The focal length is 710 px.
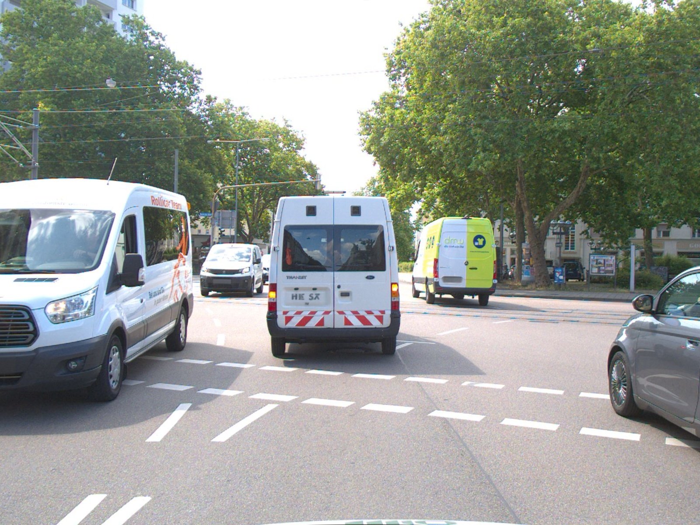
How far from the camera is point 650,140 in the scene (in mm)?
35958

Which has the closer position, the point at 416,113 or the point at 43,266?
the point at 43,266

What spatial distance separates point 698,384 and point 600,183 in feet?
150

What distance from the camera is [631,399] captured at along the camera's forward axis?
6646mm

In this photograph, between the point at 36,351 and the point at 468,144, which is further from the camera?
the point at 468,144

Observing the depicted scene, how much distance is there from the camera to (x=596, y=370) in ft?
31.5

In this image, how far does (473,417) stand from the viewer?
6723 millimetres

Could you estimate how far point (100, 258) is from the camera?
898cm

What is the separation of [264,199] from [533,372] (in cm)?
7138

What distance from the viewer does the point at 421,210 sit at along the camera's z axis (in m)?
69.0

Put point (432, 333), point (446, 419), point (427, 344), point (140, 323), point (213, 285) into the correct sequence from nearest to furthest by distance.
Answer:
point (446, 419) < point (140, 323) < point (427, 344) < point (432, 333) < point (213, 285)

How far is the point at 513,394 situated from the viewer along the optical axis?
25.6 feet

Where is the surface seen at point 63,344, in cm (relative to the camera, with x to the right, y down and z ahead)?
(-286, 78, 710)

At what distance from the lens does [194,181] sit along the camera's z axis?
58307 mm

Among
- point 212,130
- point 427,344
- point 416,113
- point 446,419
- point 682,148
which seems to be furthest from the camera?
point 212,130

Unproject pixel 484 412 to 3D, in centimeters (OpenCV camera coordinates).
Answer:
(132, 141, 693)

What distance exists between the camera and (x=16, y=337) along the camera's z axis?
278 inches

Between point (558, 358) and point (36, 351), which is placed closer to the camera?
point (36, 351)

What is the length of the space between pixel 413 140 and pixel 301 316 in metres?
31.0

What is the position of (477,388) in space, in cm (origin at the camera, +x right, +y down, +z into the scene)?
(148, 138, 813)

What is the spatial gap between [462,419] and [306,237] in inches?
254

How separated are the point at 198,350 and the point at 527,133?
2962 centimetres

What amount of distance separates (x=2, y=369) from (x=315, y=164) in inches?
2878
